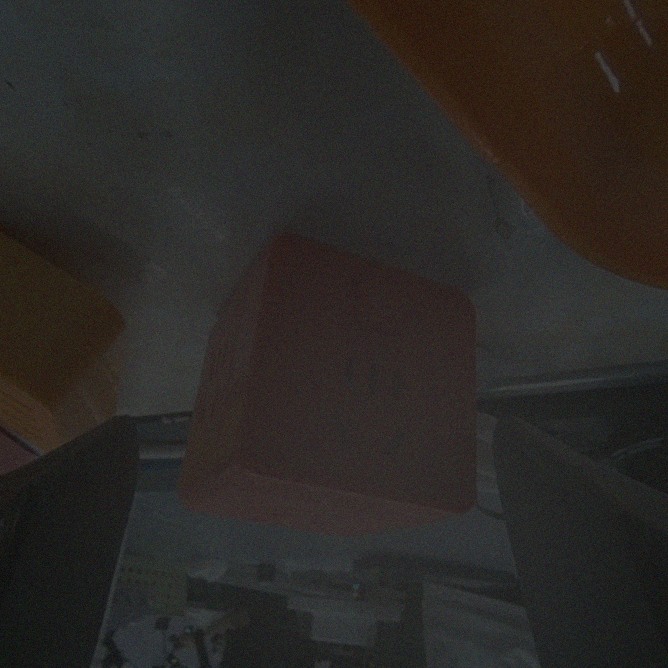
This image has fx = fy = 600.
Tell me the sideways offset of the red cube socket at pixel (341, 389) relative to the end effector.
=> 6 mm right
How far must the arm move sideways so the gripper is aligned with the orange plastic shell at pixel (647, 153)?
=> 50 mm right
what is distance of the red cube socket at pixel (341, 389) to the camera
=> Roughly 136 mm
